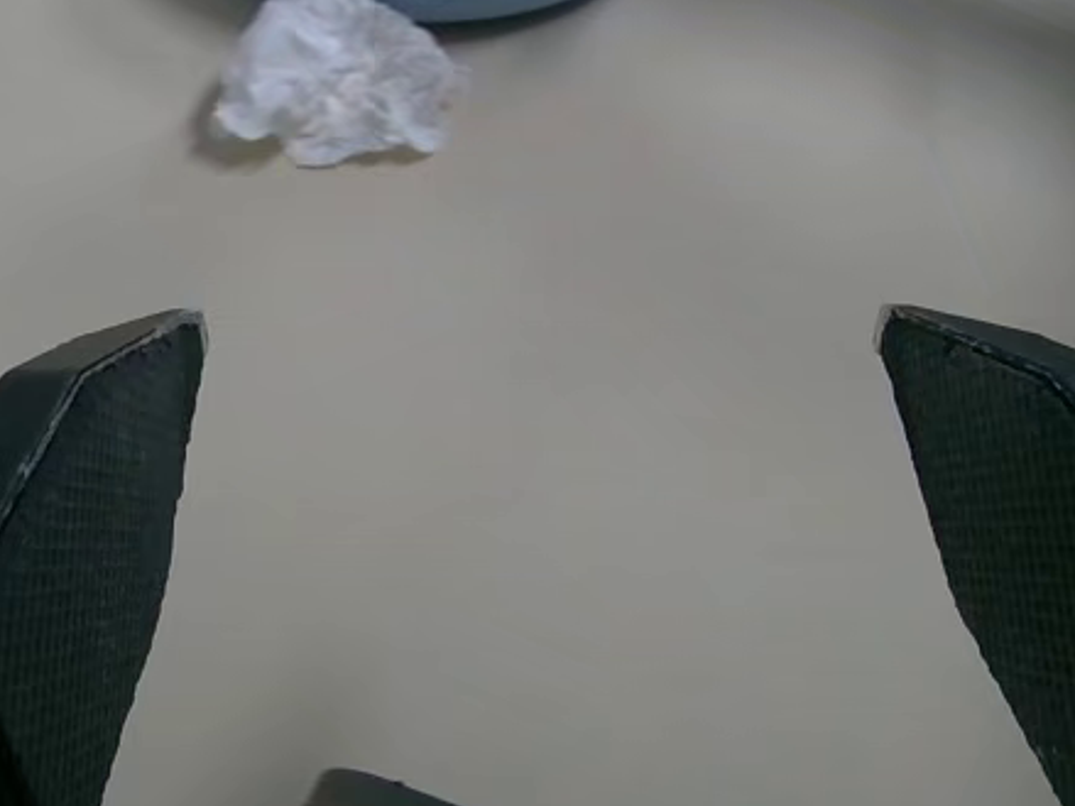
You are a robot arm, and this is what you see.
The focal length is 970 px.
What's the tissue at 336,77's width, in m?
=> ~0.063 m
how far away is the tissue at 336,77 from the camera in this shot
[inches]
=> ~11.2 in
